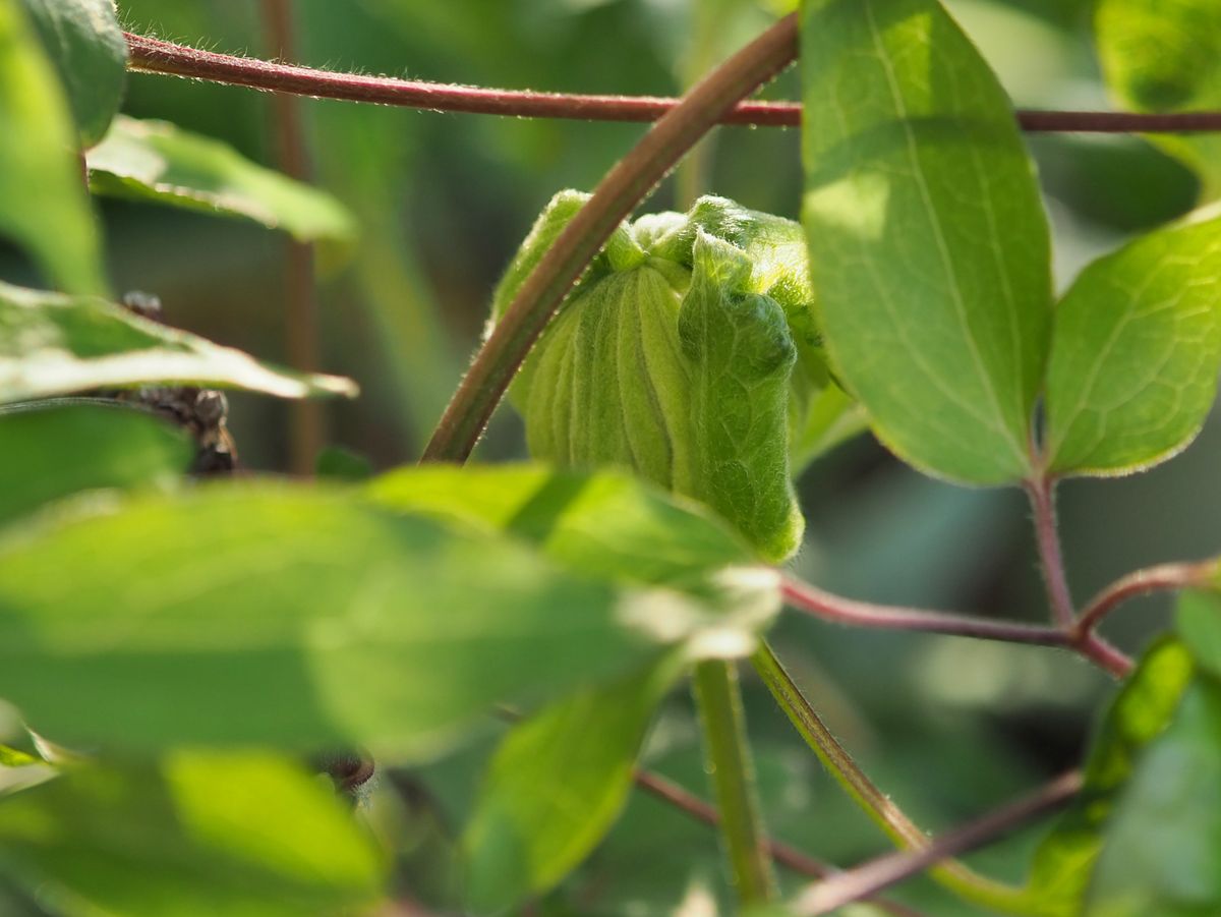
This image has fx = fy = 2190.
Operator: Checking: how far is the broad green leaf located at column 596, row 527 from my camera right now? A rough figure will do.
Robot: 13 cm
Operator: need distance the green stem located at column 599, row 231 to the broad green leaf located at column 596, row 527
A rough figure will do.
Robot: 3 cm
